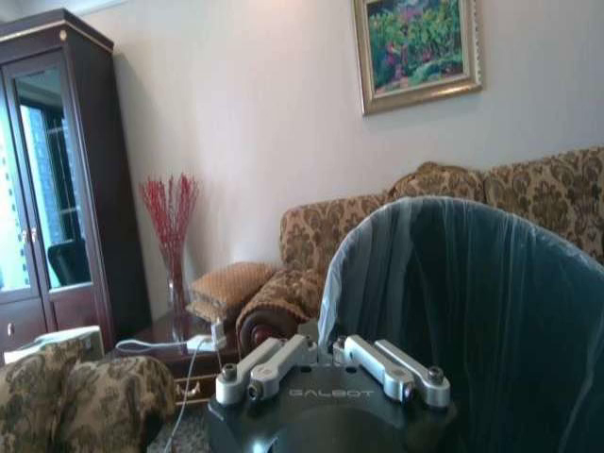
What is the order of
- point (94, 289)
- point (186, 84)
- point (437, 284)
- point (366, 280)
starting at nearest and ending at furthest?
point (366, 280) → point (437, 284) → point (94, 289) → point (186, 84)

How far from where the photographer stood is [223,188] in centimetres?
227.7

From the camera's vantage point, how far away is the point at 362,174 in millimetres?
2171

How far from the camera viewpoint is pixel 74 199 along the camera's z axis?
200.7 centimetres

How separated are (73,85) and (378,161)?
2.019 m

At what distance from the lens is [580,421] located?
212 mm

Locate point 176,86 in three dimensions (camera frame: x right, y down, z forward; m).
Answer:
(-0.976, -0.791, 2.275)

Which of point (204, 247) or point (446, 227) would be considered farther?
point (204, 247)

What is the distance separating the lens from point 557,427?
0.224 metres

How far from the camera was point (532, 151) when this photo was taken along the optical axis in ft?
6.707

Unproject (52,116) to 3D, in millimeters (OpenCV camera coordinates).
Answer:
(-1655, -540, 1976)

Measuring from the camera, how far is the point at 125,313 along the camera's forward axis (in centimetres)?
211.4

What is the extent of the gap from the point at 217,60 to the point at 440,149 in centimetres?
165.9

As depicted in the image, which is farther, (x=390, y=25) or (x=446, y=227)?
(x=390, y=25)

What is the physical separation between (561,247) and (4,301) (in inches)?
112.98

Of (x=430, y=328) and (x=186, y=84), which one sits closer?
(x=430, y=328)

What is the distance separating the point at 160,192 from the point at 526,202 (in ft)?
7.543

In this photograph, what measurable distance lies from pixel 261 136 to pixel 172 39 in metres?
0.867

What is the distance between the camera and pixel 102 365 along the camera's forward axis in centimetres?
96.3

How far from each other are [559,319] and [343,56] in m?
2.146

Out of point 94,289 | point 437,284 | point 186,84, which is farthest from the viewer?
point 186,84

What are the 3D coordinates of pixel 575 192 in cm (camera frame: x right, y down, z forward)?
(151.9, -14.6, 172.6)

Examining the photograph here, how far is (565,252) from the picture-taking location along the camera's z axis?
217 millimetres
